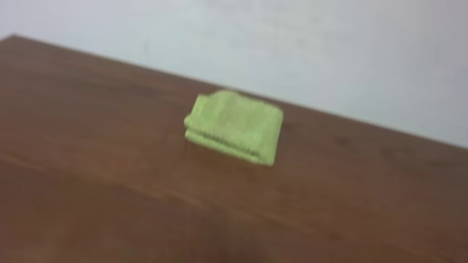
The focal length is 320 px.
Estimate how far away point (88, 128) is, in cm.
49.7
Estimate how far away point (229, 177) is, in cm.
47.5
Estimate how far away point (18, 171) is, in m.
0.406
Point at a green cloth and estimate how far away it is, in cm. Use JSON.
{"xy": [233, 122], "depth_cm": 52.7}
